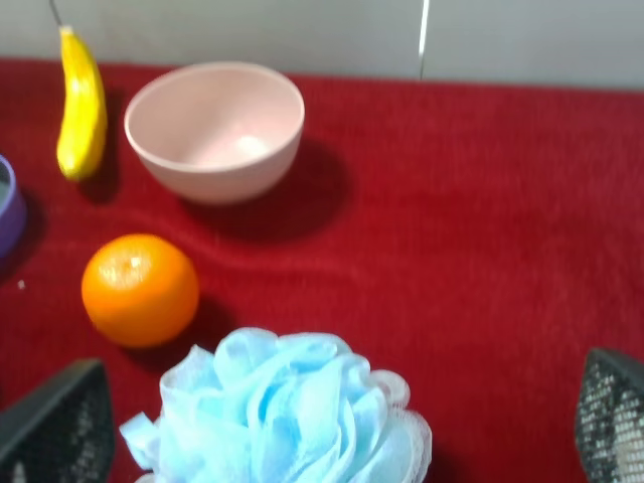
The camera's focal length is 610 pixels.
Can you tell whether the pink bowl located at (216,175) is broader than 10 inches? Write 1 for yes and 0 for no.

0

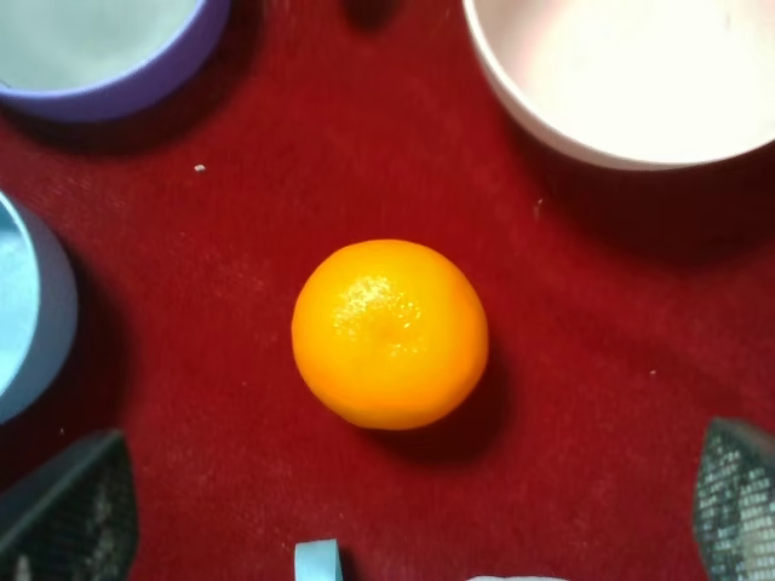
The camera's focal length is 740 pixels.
Can you tell whether the orange located at (390,333) is broader than 1.3 inches? Write 1 for yes and 0 for no.

1

